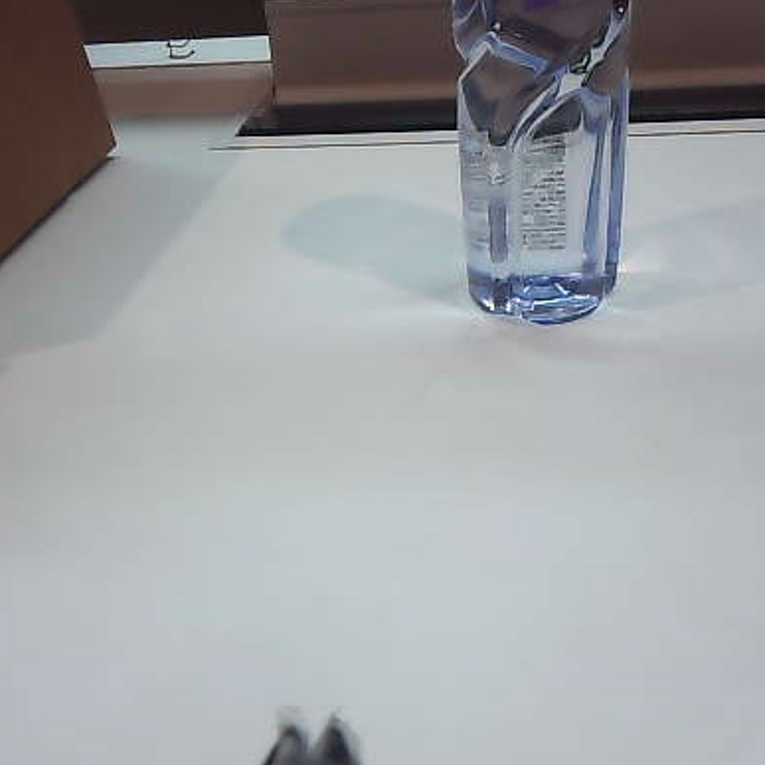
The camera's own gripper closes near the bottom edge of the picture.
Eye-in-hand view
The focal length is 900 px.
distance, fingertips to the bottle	25.9cm
